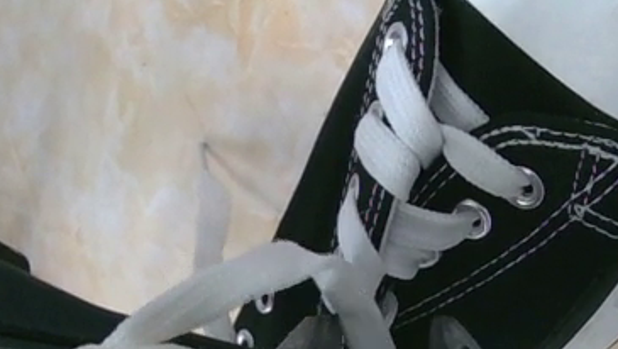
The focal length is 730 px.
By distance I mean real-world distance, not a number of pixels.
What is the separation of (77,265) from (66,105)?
0.232 feet

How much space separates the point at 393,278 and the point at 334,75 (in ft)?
0.265

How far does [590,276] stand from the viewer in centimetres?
14.2

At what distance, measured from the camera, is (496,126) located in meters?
0.143

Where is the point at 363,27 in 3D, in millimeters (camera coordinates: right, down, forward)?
(16, -42, 217)

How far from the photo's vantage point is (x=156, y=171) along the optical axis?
29.3cm

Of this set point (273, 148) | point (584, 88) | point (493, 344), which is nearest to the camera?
point (584, 88)

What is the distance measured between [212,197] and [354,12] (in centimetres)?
9.0

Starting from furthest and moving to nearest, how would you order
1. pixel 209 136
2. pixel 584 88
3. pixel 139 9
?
pixel 139 9 → pixel 209 136 → pixel 584 88

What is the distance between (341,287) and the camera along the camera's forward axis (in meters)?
0.148

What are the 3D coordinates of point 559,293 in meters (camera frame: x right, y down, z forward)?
(0.053, 0.025, 0.147)

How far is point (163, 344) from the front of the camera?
0.455 feet

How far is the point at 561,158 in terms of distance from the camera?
13.7 centimetres

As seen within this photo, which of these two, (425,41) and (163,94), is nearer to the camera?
(425,41)

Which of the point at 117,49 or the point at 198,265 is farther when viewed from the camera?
the point at 117,49

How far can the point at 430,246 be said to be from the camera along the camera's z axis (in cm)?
15.5

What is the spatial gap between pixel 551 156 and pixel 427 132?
0.025 meters

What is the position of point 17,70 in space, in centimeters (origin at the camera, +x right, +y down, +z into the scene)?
(-13.5, -4.8, 36.7)

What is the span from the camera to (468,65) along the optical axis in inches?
5.83

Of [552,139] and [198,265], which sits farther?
[198,265]

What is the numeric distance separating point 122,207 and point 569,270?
0.698 ft

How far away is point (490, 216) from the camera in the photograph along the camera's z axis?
15.4 cm

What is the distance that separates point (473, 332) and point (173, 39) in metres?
0.168
